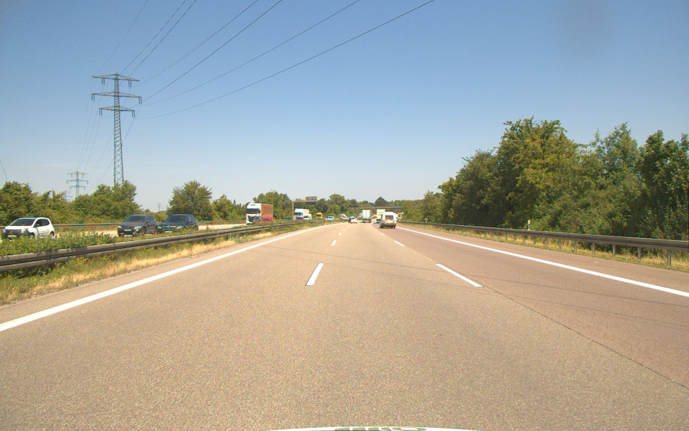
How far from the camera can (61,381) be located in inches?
209

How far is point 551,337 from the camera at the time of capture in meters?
7.34

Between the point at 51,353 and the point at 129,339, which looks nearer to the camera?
the point at 51,353

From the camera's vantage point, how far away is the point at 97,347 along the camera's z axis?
6.65 m

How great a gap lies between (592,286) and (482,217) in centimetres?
5146

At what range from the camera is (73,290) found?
38.4 feet

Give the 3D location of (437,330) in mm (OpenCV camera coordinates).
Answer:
(1152, 1494, 7671)

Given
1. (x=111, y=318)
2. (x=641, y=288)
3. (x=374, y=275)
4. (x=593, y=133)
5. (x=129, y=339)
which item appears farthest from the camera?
(x=593, y=133)

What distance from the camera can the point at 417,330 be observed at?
771 centimetres

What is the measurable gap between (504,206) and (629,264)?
37166 millimetres

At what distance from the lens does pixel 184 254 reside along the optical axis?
22.1 metres

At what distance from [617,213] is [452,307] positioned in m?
23.9

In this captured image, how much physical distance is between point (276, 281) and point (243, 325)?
546cm

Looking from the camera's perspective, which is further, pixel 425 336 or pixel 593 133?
pixel 593 133

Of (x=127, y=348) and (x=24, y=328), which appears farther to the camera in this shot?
(x=24, y=328)

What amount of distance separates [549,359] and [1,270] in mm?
10989

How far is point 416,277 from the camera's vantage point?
14.3 meters

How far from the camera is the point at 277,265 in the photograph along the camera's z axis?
57.6 ft

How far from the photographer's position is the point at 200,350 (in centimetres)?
650

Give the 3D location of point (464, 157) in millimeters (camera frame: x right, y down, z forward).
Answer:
(12924, -5840, 65668)

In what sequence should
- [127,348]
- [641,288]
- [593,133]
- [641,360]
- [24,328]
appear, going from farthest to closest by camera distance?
[593,133]
[641,288]
[24,328]
[127,348]
[641,360]

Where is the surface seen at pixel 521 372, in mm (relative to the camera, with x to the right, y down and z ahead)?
(1683, 1494, 5674)

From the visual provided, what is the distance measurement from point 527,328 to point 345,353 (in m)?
2.87
